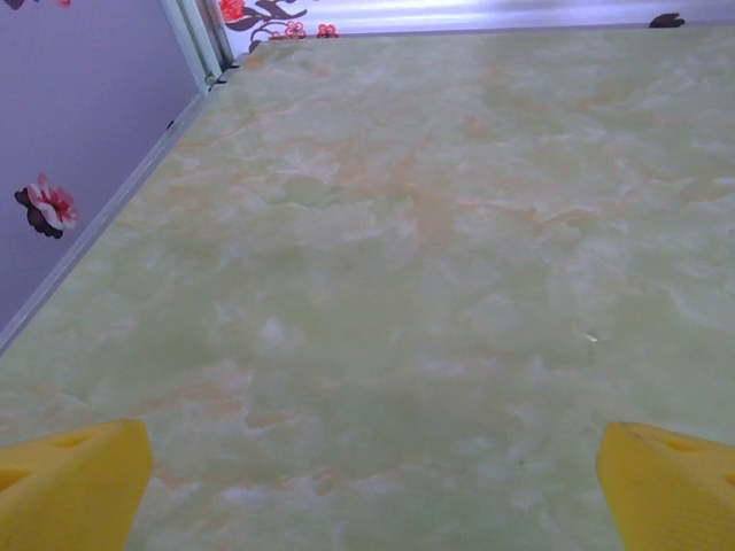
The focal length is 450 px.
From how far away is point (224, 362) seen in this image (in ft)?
0.656

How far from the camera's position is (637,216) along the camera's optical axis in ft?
0.734

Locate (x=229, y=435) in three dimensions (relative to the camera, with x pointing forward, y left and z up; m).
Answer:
(0.178, 0.055, -0.063)

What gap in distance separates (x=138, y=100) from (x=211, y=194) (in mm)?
175

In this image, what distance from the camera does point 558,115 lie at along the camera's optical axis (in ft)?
0.943

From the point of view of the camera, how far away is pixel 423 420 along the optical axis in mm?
171

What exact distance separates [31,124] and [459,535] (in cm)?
34.8

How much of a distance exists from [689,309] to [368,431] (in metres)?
0.143

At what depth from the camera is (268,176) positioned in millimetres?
284

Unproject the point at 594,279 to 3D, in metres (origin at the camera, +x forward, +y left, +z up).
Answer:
(0.203, -0.103, -0.002)

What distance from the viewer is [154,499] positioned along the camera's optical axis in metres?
0.165

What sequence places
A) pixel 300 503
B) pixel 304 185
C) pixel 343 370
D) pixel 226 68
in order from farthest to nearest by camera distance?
1. pixel 226 68
2. pixel 304 185
3. pixel 343 370
4. pixel 300 503

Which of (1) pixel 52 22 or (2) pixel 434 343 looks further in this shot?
(1) pixel 52 22

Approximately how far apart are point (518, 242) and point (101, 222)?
0.307 m

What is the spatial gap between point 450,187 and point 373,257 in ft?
0.216

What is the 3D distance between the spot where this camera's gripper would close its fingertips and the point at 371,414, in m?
0.084

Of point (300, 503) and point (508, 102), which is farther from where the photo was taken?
point (508, 102)

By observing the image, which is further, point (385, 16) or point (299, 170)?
point (385, 16)

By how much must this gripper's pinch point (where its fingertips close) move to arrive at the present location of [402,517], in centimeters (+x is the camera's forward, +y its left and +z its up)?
(5.6, -1.1, -5.2)

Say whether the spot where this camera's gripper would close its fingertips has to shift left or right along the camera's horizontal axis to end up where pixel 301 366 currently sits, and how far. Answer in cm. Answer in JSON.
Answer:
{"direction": "left", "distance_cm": 2.9}

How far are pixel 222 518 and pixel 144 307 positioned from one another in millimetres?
116

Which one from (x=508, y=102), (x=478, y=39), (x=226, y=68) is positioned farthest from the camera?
(x=226, y=68)

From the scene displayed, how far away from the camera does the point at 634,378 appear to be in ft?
0.563

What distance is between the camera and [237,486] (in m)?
0.165

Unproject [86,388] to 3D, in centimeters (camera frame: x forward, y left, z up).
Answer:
(20.0, 12.6, -5.1)

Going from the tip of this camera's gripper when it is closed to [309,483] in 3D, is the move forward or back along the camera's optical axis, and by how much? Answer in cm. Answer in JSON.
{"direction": "forward", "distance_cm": 6.7}

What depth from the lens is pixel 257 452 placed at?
17.2cm
